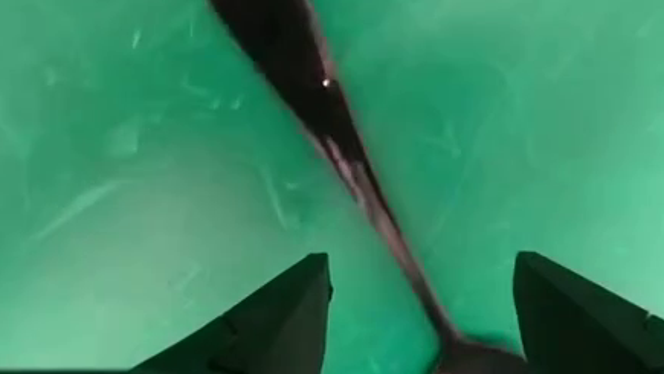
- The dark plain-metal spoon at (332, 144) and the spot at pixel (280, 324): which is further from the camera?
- the dark plain-metal spoon at (332, 144)
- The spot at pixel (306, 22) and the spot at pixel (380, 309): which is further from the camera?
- the spot at pixel (380, 309)
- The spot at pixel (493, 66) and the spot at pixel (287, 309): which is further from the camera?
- the spot at pixel (493, 66)
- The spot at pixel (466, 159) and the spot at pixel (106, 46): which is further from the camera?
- the spot at pixel (466, 159)
